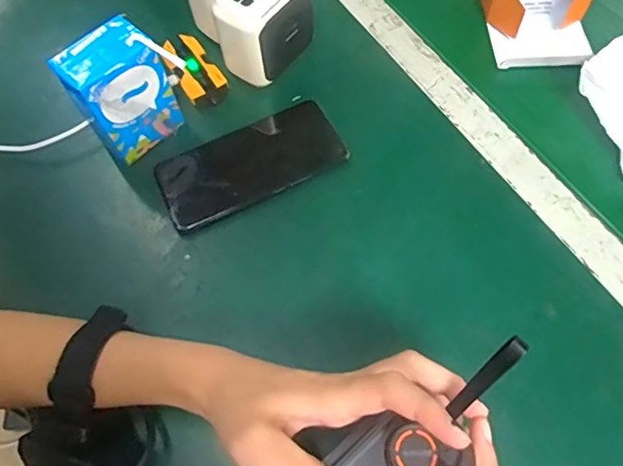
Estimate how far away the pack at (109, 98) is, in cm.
42.5
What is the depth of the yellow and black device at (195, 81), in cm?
48.9
